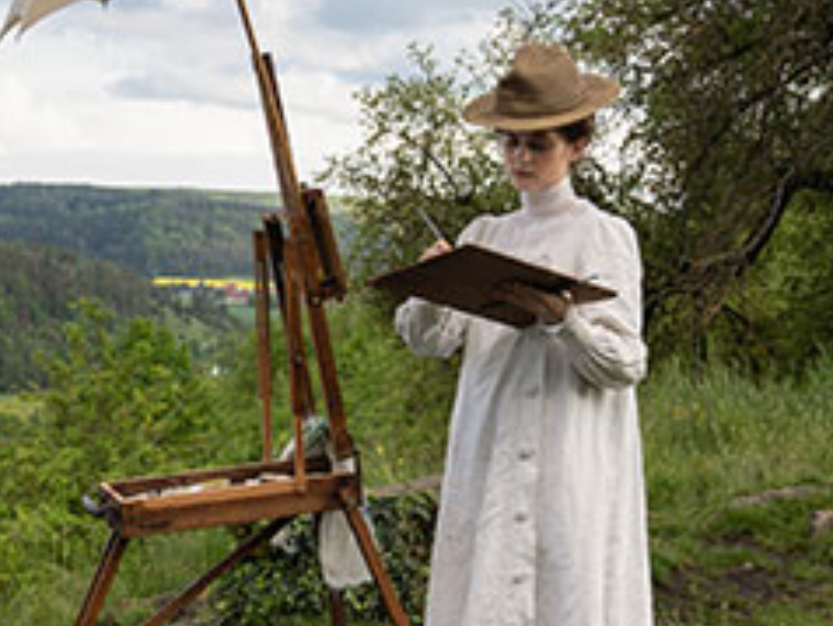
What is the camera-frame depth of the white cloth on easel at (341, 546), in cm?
382.0
